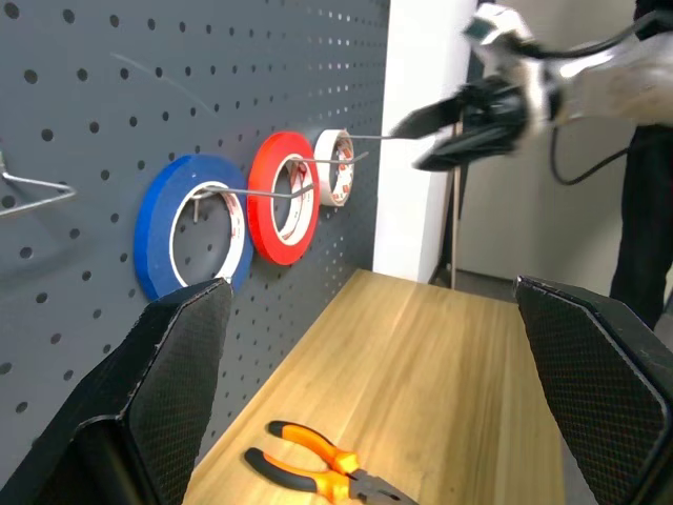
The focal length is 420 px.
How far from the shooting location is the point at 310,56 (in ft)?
1.300

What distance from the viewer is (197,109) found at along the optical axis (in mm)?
273

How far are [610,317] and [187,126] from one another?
26.1cm

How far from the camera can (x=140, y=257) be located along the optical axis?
0.811ft

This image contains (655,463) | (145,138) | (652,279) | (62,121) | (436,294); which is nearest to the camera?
(655,463)

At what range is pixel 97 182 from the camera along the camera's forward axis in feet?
0.718

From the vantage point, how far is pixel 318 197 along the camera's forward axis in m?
0.431

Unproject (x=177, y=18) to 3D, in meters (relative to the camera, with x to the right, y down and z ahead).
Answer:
(-0.095, -0.141, 0.245)

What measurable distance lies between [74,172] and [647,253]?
119.6cm

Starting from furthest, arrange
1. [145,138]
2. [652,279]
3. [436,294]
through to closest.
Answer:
[652,279]
[436,294]
[145,138]

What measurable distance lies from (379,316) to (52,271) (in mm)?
396

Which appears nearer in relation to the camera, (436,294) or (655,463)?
(655,463)

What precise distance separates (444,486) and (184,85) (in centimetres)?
35.5

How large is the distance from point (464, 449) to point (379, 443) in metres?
0.076

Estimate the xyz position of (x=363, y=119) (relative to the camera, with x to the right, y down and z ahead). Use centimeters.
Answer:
(3.6, -18.3, 56.1)

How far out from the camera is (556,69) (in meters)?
0.325

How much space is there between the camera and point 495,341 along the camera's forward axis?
50.6 centimetres

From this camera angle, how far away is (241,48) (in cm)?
30.4

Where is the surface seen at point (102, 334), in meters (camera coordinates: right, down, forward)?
(-0.139, 0.047, 0.244)

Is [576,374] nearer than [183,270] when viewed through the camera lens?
Yes

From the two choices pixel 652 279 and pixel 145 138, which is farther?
pixel 652 279

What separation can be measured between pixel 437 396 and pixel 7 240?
37.6cm

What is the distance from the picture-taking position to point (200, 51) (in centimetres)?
26.8
